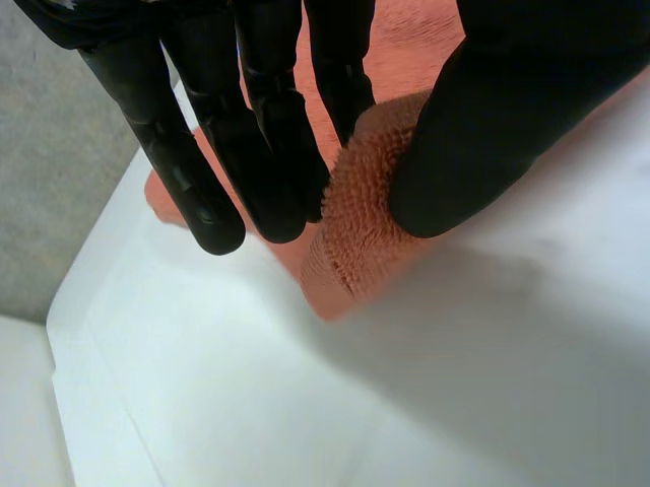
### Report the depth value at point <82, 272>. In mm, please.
505 mm

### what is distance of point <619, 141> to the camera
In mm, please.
146 mm

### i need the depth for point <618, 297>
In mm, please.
128 mm

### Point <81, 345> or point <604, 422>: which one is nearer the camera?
point <604, 422>

